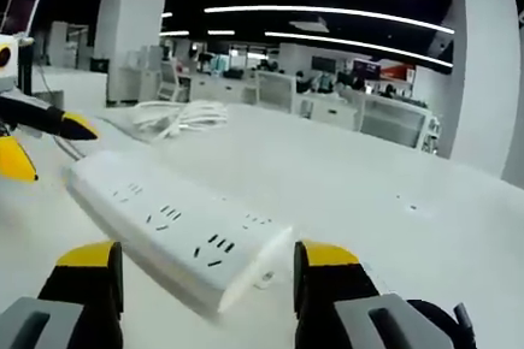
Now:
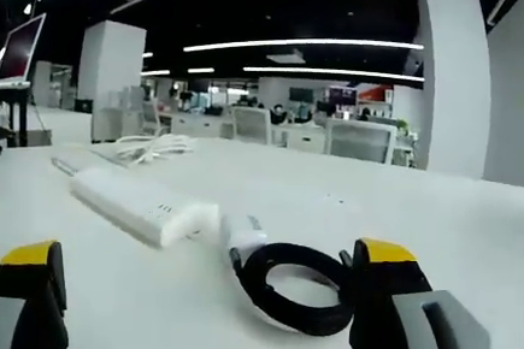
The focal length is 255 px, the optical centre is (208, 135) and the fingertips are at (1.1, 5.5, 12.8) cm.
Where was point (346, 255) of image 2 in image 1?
[466, 310]
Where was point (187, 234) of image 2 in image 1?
[255, 282]
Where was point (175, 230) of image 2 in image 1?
[242, 287]
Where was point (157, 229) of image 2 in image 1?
[216, 288]
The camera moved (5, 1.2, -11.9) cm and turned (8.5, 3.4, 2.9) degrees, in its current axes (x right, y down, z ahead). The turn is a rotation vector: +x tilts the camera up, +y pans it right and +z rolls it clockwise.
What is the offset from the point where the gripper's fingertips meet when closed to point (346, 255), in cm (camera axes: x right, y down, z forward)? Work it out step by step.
In image 1: (466, 310)
Lens distortion: too large to triangulate
Depth ≈ 17.9 cm
Right of the camera ≈ 11.9 cm
Down from the camera ≈ 10.4 cm
From the fingertips = (right, down, depth) - fingertips = (11.9, 10.4, 17.9) - (1.1, 5.5, 12.8) = (10.8, 4.9, 5.1) cm
If I closed now, would that point be between the fingertips? no
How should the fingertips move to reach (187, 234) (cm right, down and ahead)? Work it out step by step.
In image 1: (255, 282)
Lens distortion: too large to triangulate
Depth ≈ 25.0 cm
Right of the camera ≈ -2.2 cm
Down from the camera ≈ 10.2 cm
From the fingertips = (right, down, depth) - fingertips = (-2.2, 10.2, 25.0) - (1.1, 5.5, 12.8) = (-3.3, 4.7, 12.2) cm
If I closed now, would that point be between the fingertips? no
